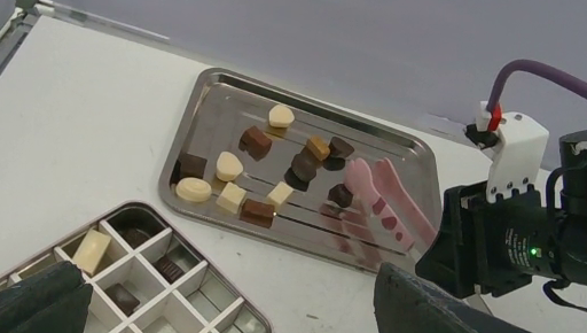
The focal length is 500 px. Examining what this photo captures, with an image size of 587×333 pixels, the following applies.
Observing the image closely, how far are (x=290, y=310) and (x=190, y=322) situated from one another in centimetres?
12.2

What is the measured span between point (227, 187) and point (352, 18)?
312 mm

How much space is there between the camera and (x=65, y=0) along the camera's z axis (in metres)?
0.69

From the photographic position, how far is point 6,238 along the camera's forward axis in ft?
1.41

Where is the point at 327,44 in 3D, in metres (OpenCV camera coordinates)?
(0.045, -0.171, 0.729)

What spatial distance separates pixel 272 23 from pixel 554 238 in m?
0.47

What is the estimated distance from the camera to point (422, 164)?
28.40 inches

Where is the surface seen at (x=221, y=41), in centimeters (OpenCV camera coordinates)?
(-10.5, -17.8, 72.8)

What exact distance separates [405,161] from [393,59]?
149 mm

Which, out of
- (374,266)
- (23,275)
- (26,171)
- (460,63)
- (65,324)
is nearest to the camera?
(65,324)

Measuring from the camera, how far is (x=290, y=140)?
66.3 cm

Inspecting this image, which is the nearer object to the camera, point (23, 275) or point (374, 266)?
point (23, 275)

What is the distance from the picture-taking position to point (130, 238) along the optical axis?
43.7cm

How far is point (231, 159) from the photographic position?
573mm

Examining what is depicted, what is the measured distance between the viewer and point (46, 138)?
523 millimetres

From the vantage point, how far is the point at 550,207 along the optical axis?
39.4 centimetres

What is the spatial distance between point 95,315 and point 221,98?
354 mm

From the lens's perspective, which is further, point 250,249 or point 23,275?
point 250,249

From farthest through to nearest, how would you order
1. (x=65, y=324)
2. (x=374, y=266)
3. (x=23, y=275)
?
(x=374, y=266) → (x=23, y=275) → (x=65, y=324)

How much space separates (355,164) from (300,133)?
0.10 meters

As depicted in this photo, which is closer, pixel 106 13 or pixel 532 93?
pixel 106 13

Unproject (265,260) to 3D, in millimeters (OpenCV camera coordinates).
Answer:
(-31, 99, 518)

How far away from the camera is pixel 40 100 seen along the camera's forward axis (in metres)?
0.56
